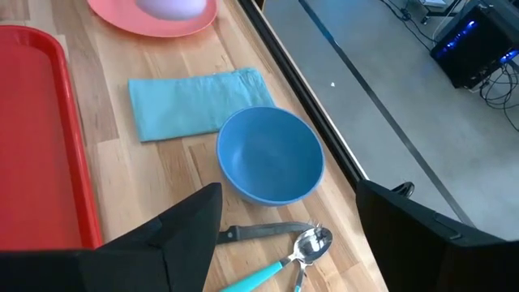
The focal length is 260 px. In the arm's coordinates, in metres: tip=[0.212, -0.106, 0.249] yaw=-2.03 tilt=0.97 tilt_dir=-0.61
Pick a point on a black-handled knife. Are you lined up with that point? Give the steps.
Black-handled knife: at (238, 234)
Going straight down, the gripper lands at: (225, 277)
Gap right in the picture: about 0.012 m
Gap up in the picture: about 0.050 m
Picture right, in the arm's axes = (cos(yaw), sin(yaw)) = (cos(-2.03), sin(-2.03)) = (-0.443, -0.896)
Picture up, in the arm's axes = (-sin(yaw), cos(yaw)) = (0.896, -0.443)
Move = gap right * picture right + gap up * picture up = 0.012 * (-0.443, -0.896) + 0.050 * (0.896, -0.443) = (0.039, -0.033) m
New position = tip + move = (0.212, -0.106) + (0.039, -0.033) = (0.251, -0.139) m
Distance to move = sqrt(0.039^2 + (-0.033)^2) = 0.051 m
Lined up (within 0.02 m)? 0.051 >= 0.02, so no
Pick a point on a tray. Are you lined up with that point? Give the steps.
Tray: at (47, 203)
Going straight down, the gripper lands at: (225, 277)
Gap right in the picture: about -0.220 m
Gap up in the picture: about 0.069 m
Picture right, in the arm's axes = (cos(yaw), sin(yaw)) = (cos(-2.03), sin(-2.03)) = (-0.443, -0.896)
Picture up, in the arm's axes = (-sin(yaw), cos(yaw)) = (0.896, -0.443)
Move = gap right * picture right + gap up * picture up = -0.220 * (-0.443, -0.896) + 0.069 * (0.896, -0.443) = (0.159, 0.167) m
New position = tip + move = (0.212, -0.106) + (0.159, 0.167) = (0.371, 0.061) m
Distance to move = sqrt(0.159^2 + 0.167^2) = 0.231 m
Lined up (within 0.02 m)? 0.231 >= 0.02, so no
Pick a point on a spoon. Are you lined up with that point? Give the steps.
Spoon: at (312, 243)
Going straight down, the gripper lands at: (225, 277)
Gap right in the picture: about 0.112 m
Gap up in the picture: about 0.043 m
Picture right, in the arm's axes = (cos(yaw), sin(yaw)) = (cos(-2.03), sin(-2.03)) = (-0.443, -0.896)
Picture up, in the arm's axes = (-sin(yaw), cos(yaw)) = (0.896, -0.443)
Move = gap right * picture right + gap up * picture up = 0.112 * (-0.443, -0.896) + 0.043 * (0.896, -0.443) = (-0.011, -0.119) m
New position = tip + move = (0.212, -0.106) + (-0.011, -0.119) = (0.201, -0.225) m
Distance to move = sqrt((-0.011)^2 + (-0.119)^2) = 0.120 m
Lined up (within 0.02 m)? 0.120 >= 0.02, so no
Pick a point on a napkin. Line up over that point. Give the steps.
Napkin: at (182, 106)
Going straight down, the gripper lands at: (225, 277)
Gap right in the picture: about -0.094 m
Gap up in the picture: about 0.246 m
Picture right, in the arm's axes = (cos(yaw), sin(yaw)) = (cos(-2.03), sin(-2.03)) = (-0.443, -0.896)
Picture up, in the arm's axes = (-sin(yaw), cos(yaw)) = (0.896, -0.443)
Move = gap right * picture right + gap up * picture up = -0.094 * (-0.443, -0.896) + 0.246 * (0.896, -0.443) = (0.262, -0.025) m
New position = tip + move = (0.212, -0.106) + (0.262, -0.025) = (0.474, -0.131) m
Distance to move = sqrt(0.262^2 + (-0.025)^2) = 0.263 m
Lined up already (within 0.02 m)? 0.263 >= 0.02, so no
